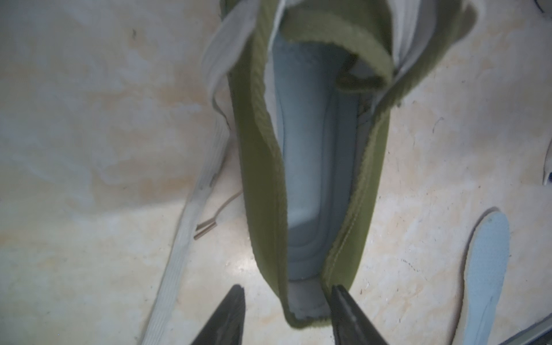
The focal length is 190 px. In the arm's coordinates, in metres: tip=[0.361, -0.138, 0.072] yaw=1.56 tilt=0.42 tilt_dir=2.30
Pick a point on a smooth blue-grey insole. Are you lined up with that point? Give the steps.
Smooth blue-grey insole: at (310, 143)
Going straight down, the gripper lands at: (280, 289)
Gap right in the image ≈ 0.037 m
Gap up in the image ≈ 0.064 m
Image right, in the arm's axes = (cos(yaw), sin(yaw)) = (cos(1.56), sin(1.56)) = (0.011, 1.000)
Image up, in the arm's axes = (-sin(yaw), cos(yaw)) = (-1.000, 0.011)
Move = gap right × image right + gap up × image up = 0.037 × (0.011, 1.000) + 0.064 × (-1.000, 0.011) = (-0.064, 0.038) m
Goal = tip + move = (0.361, -0.138) + (-0.064, 0.038) = (0.297, -0.100) m
Length of the move = √((-0.064)² + 0.038²) = 0.074 m
Lined up (within 0.02 m)? 0.074 ≥ 0.02, so no
